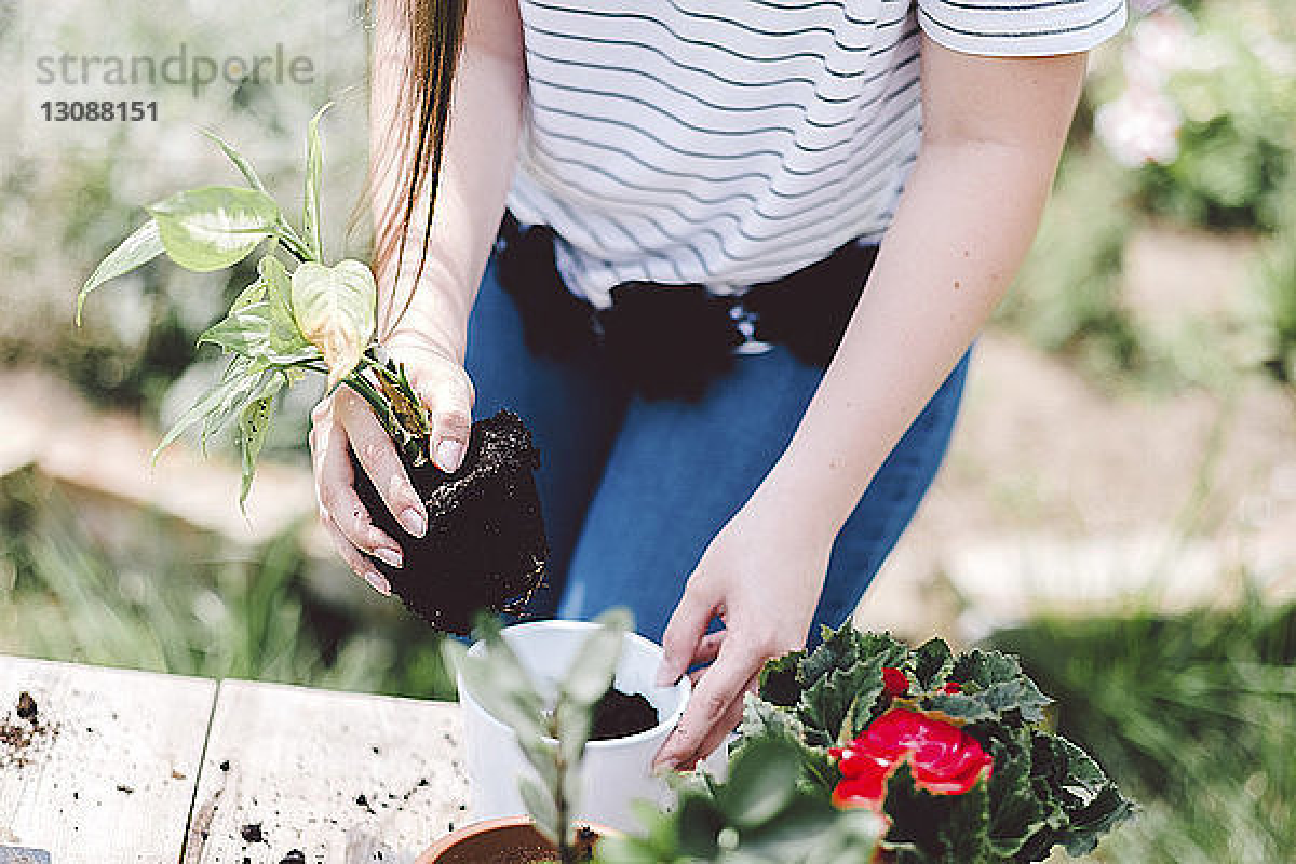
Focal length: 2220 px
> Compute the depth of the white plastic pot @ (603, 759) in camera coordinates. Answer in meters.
1.236 meters
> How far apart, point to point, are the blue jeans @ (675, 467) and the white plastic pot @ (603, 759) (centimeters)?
40.0 centimeters
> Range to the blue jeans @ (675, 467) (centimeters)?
160.2 centimeters
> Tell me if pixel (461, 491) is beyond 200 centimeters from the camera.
no
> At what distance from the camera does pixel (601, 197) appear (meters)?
1.529 meters
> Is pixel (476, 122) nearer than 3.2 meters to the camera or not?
yes
